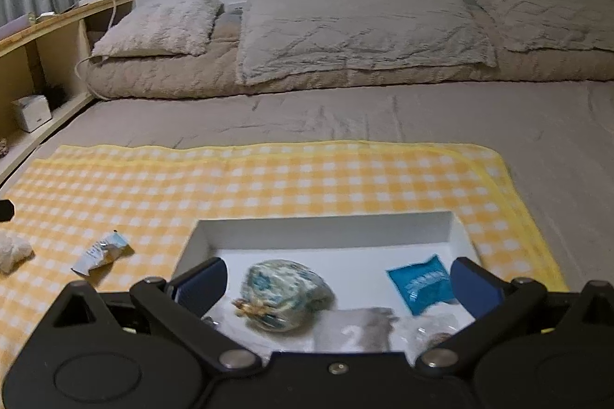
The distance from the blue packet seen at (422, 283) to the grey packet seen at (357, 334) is 97 millimetres.
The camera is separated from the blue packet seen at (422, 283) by 352 millimetres.
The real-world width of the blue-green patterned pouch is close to 81 millimetres.
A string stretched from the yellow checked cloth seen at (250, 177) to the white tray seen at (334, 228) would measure 218 millimetres.
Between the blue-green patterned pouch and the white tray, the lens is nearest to the blue-green patterned pouch.
